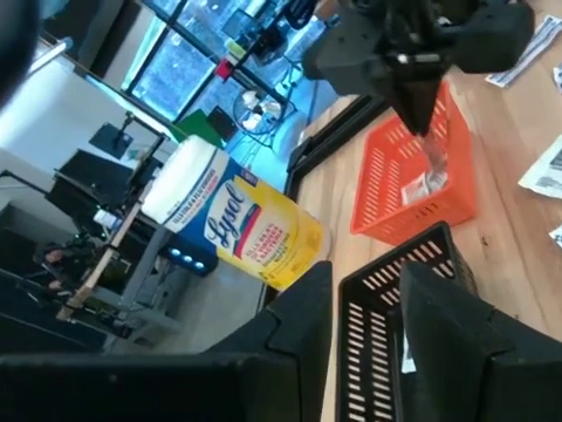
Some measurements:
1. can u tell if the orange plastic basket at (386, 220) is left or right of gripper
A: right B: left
A
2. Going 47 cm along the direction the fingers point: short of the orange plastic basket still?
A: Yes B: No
B
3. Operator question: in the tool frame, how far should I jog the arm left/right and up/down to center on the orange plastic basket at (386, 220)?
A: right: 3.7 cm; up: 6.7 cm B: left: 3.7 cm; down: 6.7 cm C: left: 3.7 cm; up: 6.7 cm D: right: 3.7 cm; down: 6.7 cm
D
